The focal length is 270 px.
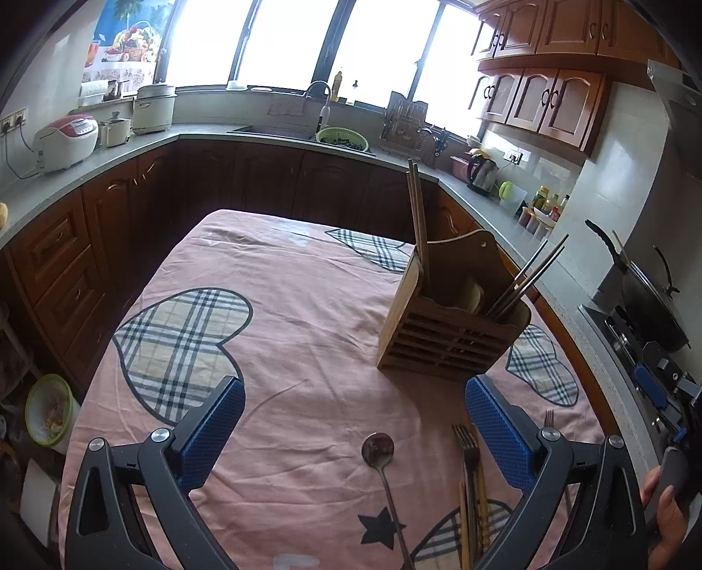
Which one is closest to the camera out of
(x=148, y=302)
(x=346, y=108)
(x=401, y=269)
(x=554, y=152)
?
(x=148, y=302)

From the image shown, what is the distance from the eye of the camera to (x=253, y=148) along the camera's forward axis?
1128 millimetres

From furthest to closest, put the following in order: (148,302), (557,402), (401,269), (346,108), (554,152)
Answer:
(346,108), (554,152), (401,269), (557,402), (148,302)

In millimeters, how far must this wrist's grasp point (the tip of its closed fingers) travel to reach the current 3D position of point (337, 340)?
215

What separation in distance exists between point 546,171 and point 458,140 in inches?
29.48

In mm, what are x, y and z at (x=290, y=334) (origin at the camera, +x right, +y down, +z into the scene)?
(-81, 44, 329)

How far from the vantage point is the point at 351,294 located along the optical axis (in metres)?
0.42

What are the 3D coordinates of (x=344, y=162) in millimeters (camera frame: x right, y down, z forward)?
(-52, -687, 1234)

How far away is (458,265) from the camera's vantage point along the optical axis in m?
0.30

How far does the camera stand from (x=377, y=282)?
1.539ft

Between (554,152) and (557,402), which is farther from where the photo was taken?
(554,152)

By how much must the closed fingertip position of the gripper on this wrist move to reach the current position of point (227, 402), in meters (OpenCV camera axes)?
(-0.048, 0.004, -0.041)

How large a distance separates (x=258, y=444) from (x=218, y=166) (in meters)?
1.40

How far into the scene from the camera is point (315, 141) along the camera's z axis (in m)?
1.32

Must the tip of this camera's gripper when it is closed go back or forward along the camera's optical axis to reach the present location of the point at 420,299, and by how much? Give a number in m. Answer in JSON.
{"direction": "forward", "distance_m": 0.132}

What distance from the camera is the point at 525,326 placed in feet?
0.88

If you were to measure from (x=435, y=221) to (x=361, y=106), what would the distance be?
103.6cm

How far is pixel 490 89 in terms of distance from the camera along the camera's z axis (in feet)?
3.85

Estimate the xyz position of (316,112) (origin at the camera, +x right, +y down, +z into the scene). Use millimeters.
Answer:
(-249, -1232, 1456)

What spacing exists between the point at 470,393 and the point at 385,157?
150.1cm

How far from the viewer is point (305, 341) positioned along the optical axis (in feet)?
1.07

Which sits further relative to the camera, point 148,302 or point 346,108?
point 346,108

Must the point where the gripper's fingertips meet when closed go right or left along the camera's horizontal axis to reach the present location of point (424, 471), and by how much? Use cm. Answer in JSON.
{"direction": "right", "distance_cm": 7.2}

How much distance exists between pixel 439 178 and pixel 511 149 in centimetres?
74.9

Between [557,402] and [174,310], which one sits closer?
[174,310]

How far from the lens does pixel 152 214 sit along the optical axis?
40.28 inches

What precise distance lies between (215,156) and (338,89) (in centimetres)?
92.4
